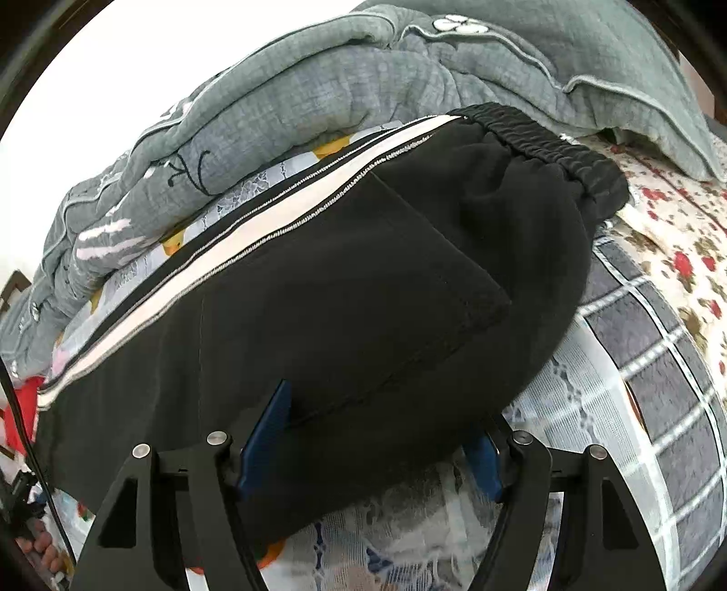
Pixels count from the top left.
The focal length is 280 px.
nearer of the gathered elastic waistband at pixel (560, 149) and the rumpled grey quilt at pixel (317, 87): gathered elastic waistband
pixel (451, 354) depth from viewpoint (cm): 10
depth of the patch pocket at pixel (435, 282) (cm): 11
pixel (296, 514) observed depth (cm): 9
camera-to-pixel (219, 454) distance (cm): 6
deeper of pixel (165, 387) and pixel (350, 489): pixel (165, 387)
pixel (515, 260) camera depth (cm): 10
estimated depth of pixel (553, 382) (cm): 9
